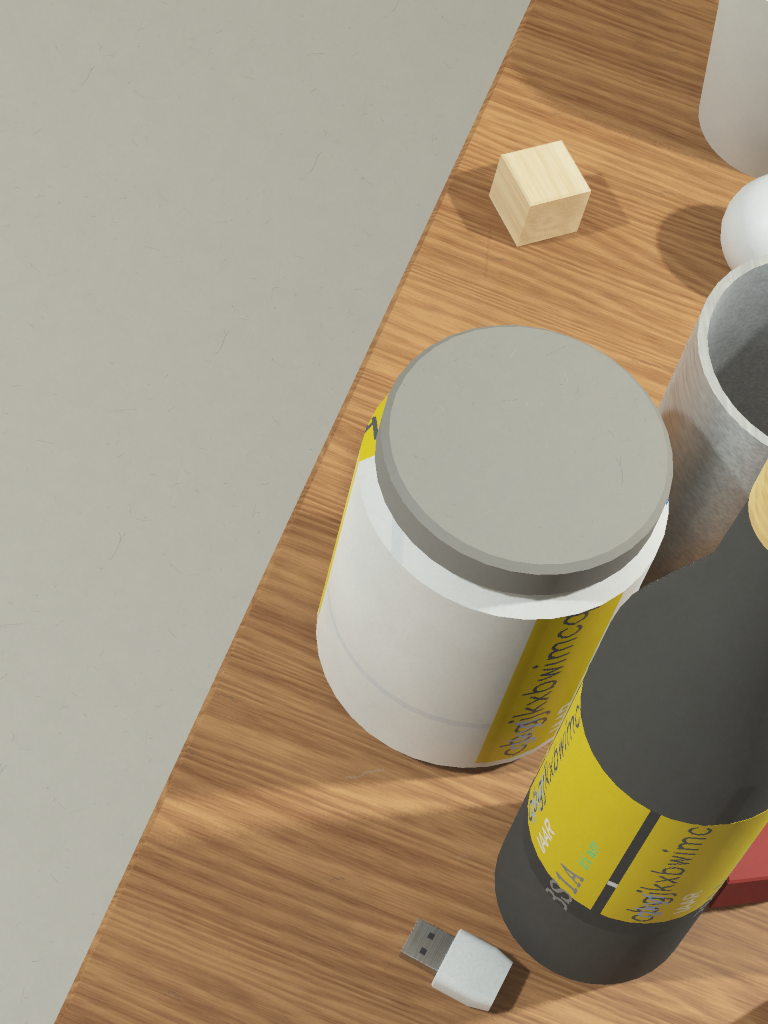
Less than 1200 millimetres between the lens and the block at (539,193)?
Yep
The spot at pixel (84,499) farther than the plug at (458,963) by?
The range offset of the spot at pixel (84,499) beyond the plug at (458,963) is 804 millimetres.
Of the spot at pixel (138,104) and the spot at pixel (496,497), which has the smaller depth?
Of the spot at pixel (138,104) and the spot at pixel (496,497), the one in front from the camera's view is the spot at pixel (496,497).
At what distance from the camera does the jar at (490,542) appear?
The jar at (490,542) has a depth from the camera of 595 millimetres.
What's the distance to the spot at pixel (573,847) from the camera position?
From the viewpoint of this photo, the spot at pixel (573,847) is 605 millimetres away.
